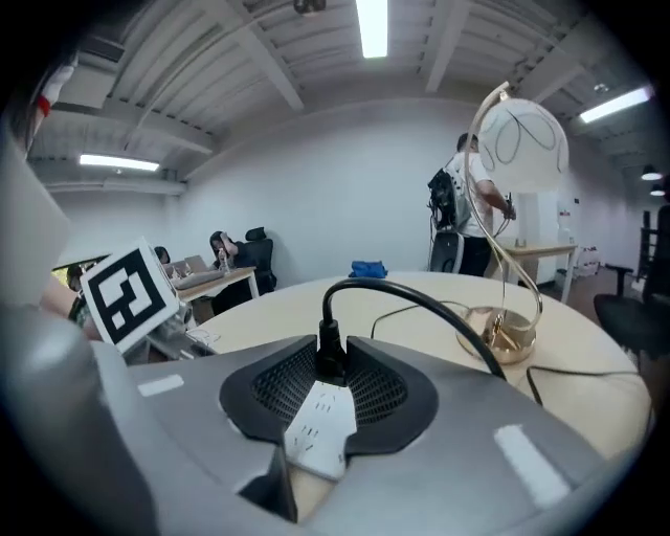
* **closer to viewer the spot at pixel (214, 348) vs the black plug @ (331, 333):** black plug @ (331, 333)
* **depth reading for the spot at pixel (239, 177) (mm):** 1672
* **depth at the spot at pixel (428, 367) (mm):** 61
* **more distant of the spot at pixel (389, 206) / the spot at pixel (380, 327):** spot at pixel (389, 206)
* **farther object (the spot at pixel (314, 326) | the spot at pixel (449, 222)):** spot at pixel (449, 222)
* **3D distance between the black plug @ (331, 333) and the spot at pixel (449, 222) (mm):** 1222
